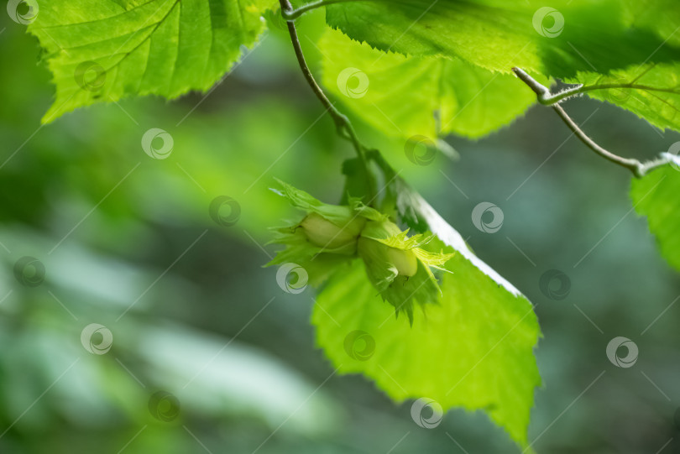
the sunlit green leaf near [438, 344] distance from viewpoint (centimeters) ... 28
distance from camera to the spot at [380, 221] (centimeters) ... 25
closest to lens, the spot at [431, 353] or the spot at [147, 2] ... spot at [147, 2]
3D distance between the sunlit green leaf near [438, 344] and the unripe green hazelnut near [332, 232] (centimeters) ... 6
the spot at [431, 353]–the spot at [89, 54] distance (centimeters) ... 13
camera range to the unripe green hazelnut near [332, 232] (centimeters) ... 25
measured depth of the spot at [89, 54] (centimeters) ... 24
